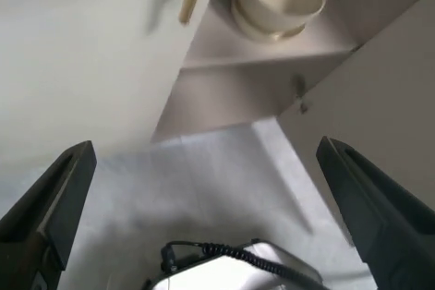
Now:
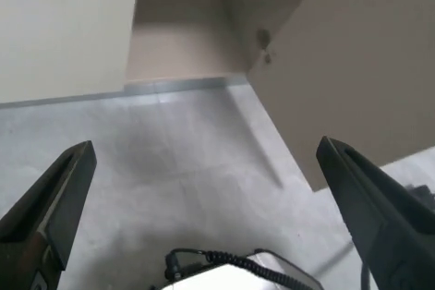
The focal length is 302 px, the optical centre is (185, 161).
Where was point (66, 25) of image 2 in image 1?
[95, 112]
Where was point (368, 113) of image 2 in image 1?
[425, 188]
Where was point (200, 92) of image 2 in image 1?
[225, 132]
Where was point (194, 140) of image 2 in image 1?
[220, 188]
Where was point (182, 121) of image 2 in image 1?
[207, 167]
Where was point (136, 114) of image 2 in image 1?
[159, 163]
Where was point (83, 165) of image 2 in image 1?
on the gripper
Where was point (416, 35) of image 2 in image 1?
out of view
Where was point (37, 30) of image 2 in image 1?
[63, 120]
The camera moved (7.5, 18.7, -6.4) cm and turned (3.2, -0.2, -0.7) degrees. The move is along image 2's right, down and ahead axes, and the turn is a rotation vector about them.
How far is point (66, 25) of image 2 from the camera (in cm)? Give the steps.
In image 1: (95, 112)
Lens distortion: small
Corrected for the turn = (95, 112) rotated by (-3.2, 0.2, 0.7) degrees = (97, 128)
Shift in y = 128 - 25 = 103 px
Pixels from centre = 128 - 161 = -33 px
Depth = (focal length * move down - pixels from centre * move ahead) / shift = (302 * 18.7 - (-33) * (-6.4)) / 103 = (5647.4 - 211.2) / 103 = 5436.2 / 103 = 52.8 cm
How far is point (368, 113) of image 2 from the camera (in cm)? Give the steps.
In image 1: (425, 188)
Lens distortion: too large to triangulate
Depth ≈ 61.8 cm
